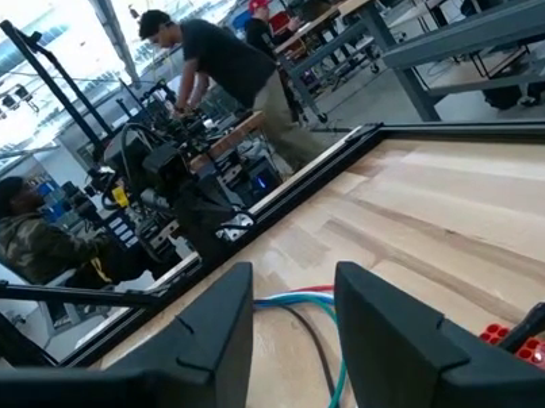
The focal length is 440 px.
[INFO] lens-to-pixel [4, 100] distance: 4692 millimeters
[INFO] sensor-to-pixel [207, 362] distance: 60 millimeters
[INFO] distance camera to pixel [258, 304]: 544 millimeters
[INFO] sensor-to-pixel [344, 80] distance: 5528 millimeters
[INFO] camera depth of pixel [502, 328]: 287 millimeters
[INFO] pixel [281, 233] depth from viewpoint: 715 millimeters
